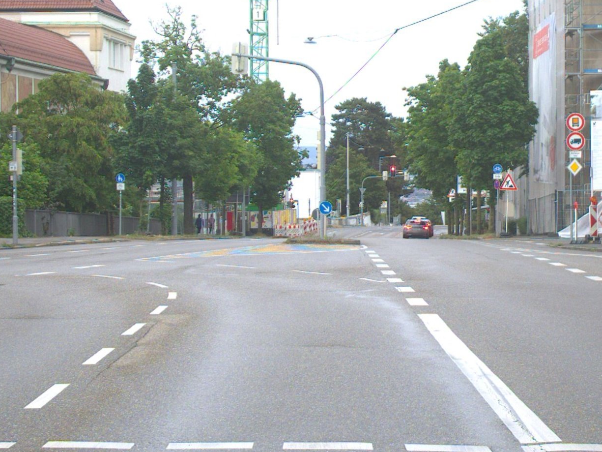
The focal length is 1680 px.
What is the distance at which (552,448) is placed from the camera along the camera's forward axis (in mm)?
10055

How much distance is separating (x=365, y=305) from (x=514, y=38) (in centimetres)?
5627

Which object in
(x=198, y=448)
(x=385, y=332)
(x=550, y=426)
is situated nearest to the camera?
(x=198, y=448)

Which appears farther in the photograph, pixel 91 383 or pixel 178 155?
pixel 178 155

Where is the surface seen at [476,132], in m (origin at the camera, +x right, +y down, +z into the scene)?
(8.09, -4.26, 77.29)

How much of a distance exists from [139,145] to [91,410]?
66.7 m

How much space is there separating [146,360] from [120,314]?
602 centimetres

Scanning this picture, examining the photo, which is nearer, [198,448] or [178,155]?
[198,448]

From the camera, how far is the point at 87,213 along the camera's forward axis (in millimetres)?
78642

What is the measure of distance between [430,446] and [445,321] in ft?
31.3

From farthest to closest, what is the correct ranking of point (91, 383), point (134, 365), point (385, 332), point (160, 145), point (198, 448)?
point (160, 145)
point (385, 332)
point (134, 365)
point (91, 383)
point (198, 448)

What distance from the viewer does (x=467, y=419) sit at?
36.6 ft

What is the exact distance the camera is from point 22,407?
1180 cm

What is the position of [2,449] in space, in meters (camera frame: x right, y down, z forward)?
(-1.74, 1.29, 9.86)

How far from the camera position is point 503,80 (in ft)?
248

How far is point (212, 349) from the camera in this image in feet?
52.6

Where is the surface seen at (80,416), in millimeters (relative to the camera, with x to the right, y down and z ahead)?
(-1462, 1257, 11250)

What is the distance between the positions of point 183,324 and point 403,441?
30.0ft

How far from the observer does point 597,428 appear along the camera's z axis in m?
10.8

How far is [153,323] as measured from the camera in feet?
62.3

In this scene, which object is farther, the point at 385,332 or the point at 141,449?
the point at 385,332

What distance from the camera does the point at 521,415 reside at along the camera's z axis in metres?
11.6

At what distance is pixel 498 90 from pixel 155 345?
2407 inches
